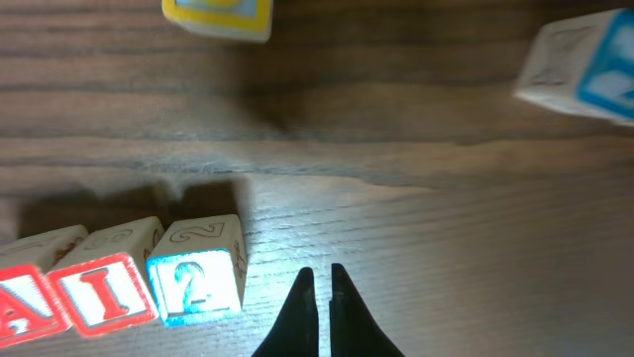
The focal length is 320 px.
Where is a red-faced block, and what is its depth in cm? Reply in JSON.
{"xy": [34, 318], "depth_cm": 11.3}
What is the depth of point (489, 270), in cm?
16.6
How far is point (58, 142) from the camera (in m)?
0.12
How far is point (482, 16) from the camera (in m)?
0.13
